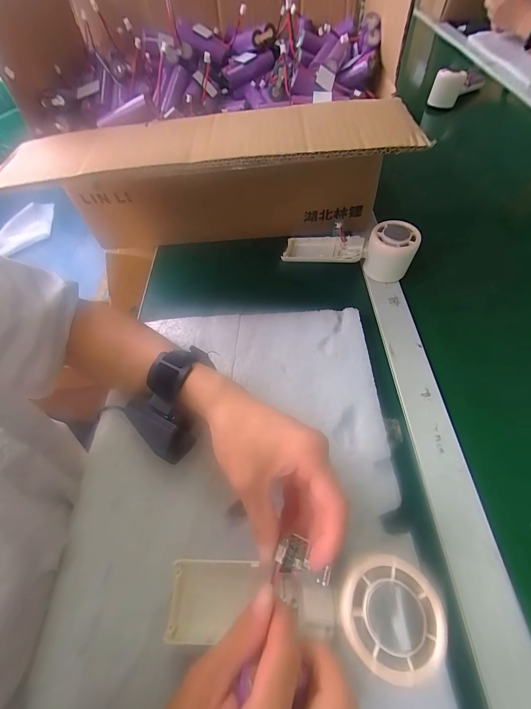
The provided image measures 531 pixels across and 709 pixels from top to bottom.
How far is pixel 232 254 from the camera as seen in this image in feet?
1.462

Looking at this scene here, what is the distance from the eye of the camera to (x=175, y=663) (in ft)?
0.656

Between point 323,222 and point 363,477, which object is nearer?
point 363,477

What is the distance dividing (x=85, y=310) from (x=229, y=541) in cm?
25.4

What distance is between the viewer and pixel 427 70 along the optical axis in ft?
3.934

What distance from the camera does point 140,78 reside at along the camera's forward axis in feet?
1.149

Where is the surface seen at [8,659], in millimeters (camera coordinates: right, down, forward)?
(-162, 192, 188)

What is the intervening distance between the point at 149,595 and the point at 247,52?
605 millimetres

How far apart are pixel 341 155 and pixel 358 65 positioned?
19.5 cm

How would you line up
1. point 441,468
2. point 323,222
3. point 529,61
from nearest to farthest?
point 441,468 < point 323,222 < point 529,61

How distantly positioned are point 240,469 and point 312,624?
10.3cm

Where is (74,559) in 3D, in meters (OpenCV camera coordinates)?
(-0.152, 0.163, 0.237)

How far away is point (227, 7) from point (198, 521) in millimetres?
684

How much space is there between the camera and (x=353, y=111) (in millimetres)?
276

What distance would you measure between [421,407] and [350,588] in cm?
17.9

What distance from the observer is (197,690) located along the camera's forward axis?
15.7 cm

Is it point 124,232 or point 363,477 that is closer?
point 363,477

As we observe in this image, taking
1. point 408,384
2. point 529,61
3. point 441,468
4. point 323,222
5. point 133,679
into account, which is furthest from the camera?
point 529,61

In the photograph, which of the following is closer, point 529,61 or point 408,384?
point 408,384

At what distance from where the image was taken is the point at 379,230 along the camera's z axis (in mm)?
357

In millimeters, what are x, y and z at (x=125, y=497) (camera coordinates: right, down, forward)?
(-123, 124, 260)

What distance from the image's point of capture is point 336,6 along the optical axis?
43.6cm

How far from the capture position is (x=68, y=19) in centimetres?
37.1
